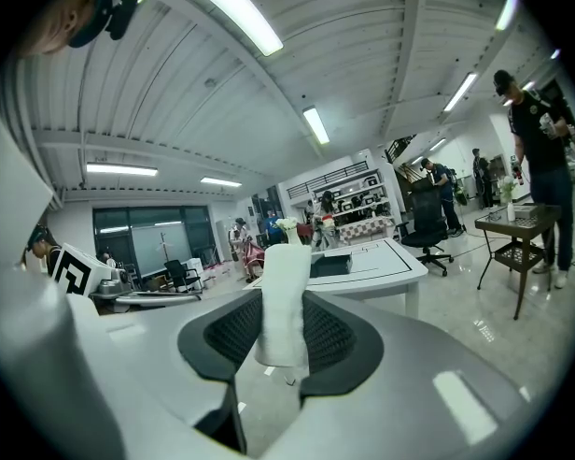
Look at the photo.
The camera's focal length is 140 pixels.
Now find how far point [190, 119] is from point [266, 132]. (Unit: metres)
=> 1.400 metres.
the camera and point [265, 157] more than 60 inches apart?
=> Yes.
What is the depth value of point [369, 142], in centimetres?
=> 339.6 centimetres.
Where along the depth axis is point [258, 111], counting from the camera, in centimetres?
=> 180.9 centimetres.
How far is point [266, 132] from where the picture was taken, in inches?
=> 94.2 inches.
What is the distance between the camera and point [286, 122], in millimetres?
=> 2227 millimetres.
